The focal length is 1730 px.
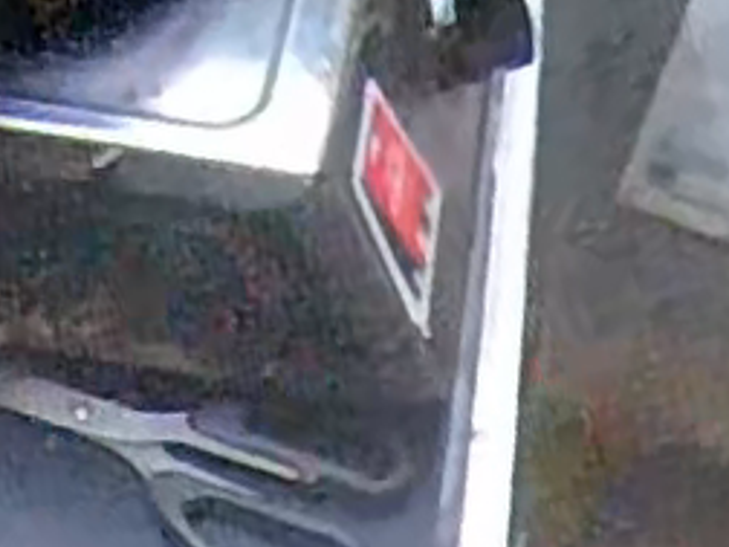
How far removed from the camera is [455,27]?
2.038 ft

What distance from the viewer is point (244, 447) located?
0.571m

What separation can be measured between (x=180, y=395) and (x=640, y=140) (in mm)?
842

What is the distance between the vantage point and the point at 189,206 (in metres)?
0.521

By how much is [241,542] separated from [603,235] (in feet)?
2.980

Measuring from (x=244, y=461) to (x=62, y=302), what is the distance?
80mm

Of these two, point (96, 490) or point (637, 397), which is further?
point (637, 397)

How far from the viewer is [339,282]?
54.4 centimetres

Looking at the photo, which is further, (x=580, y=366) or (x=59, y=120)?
(x=580, y=366)

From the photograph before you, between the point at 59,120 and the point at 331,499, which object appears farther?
the point at 331,499

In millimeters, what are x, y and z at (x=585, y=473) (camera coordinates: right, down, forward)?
(184, 169, 1514)

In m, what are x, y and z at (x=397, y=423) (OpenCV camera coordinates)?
(0.010, 0.049, 0.573)

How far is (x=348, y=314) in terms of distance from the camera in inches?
21.72

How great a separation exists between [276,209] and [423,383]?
8.6 centimetres

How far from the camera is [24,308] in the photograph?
55.7 centimetres

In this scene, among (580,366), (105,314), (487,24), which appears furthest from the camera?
(580,366)

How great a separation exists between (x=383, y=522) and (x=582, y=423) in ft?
3.132

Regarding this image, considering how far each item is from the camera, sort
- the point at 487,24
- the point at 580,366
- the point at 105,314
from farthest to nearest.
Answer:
the point at 580,366 > the point at 487,24 > the point at 105,314

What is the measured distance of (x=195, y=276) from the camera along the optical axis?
1.773ft

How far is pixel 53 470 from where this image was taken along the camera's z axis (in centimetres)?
56.3

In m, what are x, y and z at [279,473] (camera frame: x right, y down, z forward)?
(-0.028, 0.065, 0.568)

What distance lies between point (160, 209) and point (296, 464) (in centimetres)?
10.1

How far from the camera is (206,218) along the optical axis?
523 millimetres
